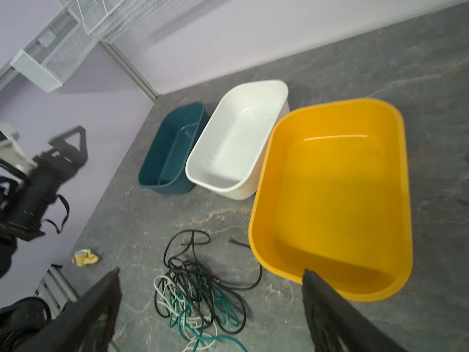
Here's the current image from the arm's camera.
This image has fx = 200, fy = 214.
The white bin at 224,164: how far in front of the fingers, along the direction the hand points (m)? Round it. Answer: 0.34
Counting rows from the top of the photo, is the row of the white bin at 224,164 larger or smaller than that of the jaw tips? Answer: smaller
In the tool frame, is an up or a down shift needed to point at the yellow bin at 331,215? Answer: down
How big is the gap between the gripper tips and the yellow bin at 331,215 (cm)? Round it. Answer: 26
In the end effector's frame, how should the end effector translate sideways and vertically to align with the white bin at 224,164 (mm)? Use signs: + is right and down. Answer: 36, 106
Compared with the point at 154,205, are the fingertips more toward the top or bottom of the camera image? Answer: bottom
